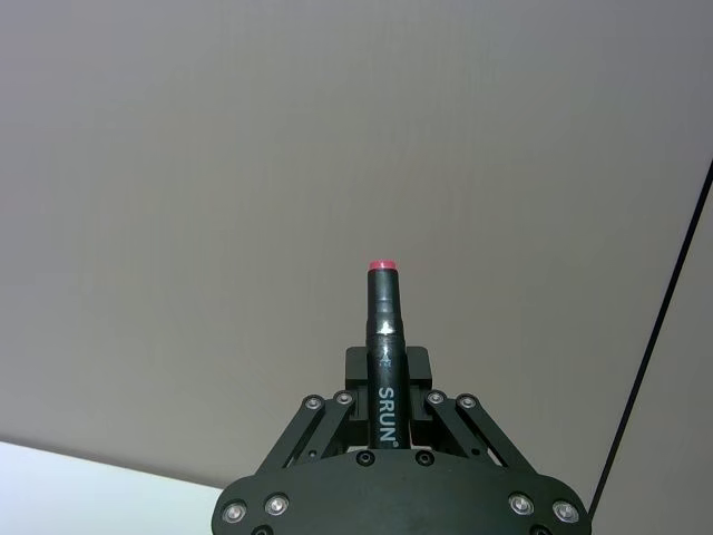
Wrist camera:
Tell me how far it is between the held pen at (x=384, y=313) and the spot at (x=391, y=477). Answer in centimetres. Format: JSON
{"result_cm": 6.3}

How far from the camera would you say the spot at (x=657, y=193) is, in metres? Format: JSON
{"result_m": 0.240}

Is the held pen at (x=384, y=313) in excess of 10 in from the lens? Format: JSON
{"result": false}

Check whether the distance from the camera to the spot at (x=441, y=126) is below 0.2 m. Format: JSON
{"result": false}

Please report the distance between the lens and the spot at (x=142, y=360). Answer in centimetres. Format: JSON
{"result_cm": 31.5}

